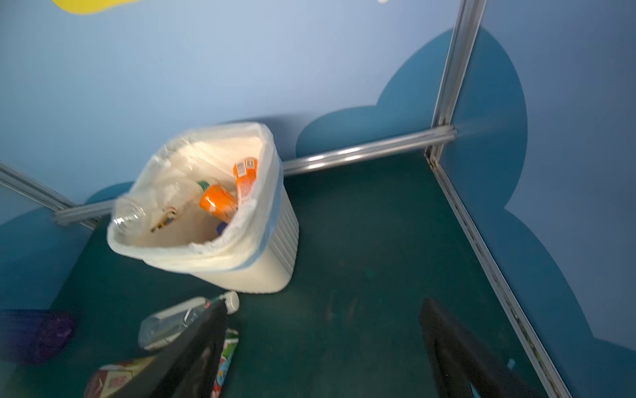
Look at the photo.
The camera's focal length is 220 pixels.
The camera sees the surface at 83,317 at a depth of 23in.
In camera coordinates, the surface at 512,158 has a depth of 16in.
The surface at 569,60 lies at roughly 11in from the camera.
